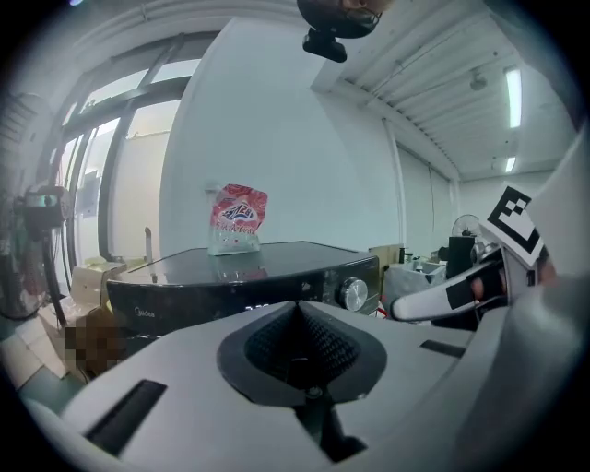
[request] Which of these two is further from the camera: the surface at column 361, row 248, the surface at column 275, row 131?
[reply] surface at column 361, row 248
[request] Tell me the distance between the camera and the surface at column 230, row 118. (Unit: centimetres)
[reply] 93.5
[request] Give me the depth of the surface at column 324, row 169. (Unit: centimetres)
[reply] 122.2
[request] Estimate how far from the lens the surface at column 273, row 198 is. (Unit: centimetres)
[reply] 105.2
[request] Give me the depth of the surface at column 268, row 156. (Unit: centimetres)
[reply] 104.5
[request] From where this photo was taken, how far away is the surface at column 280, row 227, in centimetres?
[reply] 106.7
